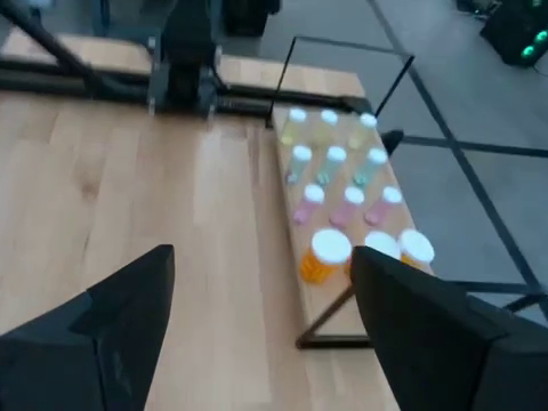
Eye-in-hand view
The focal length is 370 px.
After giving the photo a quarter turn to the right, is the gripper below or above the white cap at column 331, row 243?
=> above
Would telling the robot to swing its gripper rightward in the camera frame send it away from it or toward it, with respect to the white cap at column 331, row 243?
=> toward it
